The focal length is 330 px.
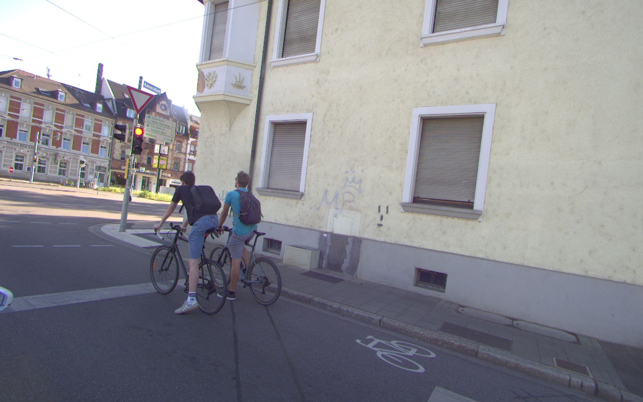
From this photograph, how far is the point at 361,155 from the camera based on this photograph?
739cm

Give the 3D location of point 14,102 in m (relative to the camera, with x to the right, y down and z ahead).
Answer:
(-40.90, -13.78, 43.80)

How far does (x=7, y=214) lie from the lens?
10.6 meters

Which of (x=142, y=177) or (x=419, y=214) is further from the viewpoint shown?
(x=142, y=177)

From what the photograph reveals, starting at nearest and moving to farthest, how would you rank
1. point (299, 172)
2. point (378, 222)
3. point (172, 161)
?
point (378, 222) → point (299, 172) → point (172, 161)

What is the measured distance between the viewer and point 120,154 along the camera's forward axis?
183 feet

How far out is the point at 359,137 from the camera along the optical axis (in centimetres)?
743

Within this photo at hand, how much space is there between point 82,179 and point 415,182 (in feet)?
196

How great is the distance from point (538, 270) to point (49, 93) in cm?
6290

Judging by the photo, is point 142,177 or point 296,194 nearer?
point 296,194

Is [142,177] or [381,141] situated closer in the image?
[381,141]

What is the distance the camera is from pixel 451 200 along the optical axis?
651 centimetres

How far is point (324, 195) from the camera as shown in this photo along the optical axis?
25.7ft

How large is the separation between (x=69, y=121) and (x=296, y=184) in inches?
2228

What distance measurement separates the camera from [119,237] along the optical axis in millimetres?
9297

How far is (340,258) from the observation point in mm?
7444

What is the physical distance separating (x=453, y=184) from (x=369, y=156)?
1845 millimetres

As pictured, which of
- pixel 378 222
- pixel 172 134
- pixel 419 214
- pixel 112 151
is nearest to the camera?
pixel 419 214

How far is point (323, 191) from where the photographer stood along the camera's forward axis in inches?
310

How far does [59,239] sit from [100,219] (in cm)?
541

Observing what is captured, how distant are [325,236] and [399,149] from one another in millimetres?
2499

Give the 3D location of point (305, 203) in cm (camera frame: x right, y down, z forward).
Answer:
(-42, -16, 810)

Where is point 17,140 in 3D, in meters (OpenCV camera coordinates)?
(-41.08, -8.94, 44.48)
